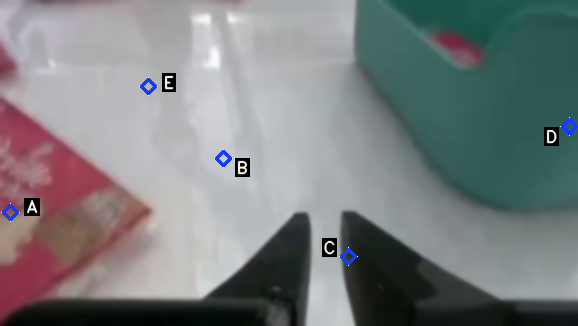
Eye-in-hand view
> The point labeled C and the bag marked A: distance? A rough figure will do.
0.17 m
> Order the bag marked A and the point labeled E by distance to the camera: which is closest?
The bag marked A
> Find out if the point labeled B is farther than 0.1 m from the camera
Yes
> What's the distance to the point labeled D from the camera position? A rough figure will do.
0.17 m
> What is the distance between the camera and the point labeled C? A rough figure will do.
0.09 m
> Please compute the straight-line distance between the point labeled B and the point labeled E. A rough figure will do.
0.11 m
